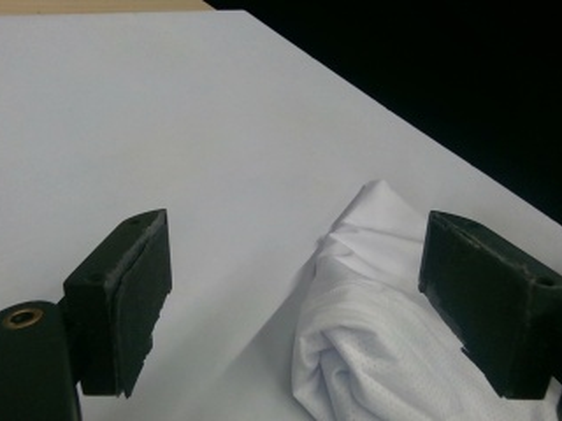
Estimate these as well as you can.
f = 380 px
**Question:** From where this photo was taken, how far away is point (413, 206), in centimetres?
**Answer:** 34.3 centimetres

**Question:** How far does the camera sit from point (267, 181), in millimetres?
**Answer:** 279 millimetres

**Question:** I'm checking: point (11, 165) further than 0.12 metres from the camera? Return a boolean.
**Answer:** True

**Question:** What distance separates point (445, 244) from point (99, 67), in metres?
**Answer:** 0.293 metres

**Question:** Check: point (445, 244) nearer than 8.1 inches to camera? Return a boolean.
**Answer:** True

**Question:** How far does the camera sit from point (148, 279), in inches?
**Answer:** 3.2 inches

